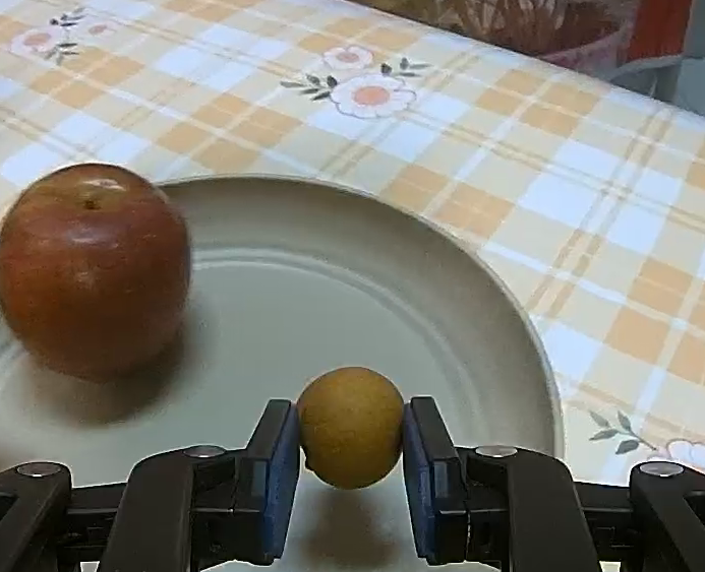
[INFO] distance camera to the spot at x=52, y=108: 35.8 cm
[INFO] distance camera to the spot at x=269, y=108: 34.7 cm
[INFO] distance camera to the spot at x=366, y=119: 33.9 cm
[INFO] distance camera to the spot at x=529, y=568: 7.0 cm
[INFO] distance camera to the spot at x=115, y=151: 32.7 cm
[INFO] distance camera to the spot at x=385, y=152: 32.0 cm
